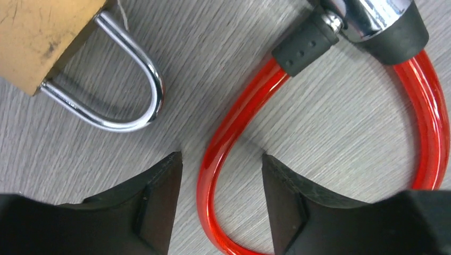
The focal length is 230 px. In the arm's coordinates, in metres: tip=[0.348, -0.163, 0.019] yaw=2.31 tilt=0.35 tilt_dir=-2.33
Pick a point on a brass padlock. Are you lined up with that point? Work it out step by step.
Brass padlock: at (47, 26)
Going straight down, the gripper lands at: (220, 156)
Gap right in the picture ≈ -0.071 m
Gap up in the picture ≈ 0.080 m
Picture right, in the arm's axes = (cos(yaw), sin(yaw)) = (cos(2.31), sin(2.31)) = (-0.674, 0.739)
Picture up, in the arm's axes = (-sin(yaw), cos(yaw)) = (-0.739, -0.674)
Move = gap right × picture right + gap up × picture up = -0.071 × (-0.674, 0.739) + 0.080 × (-0.739, -0.674) = (-0.011, -0.106) m
Goal = tip + move = (0.348, -0.163) + (-0.011, -0.106) = (0.337, -0.269) m
Length of the move = √((-0.011)² + (-0.106)²) = 0.107 m
Lined up (within 0.02 m)? 0.107 ≥ 0.02, so no
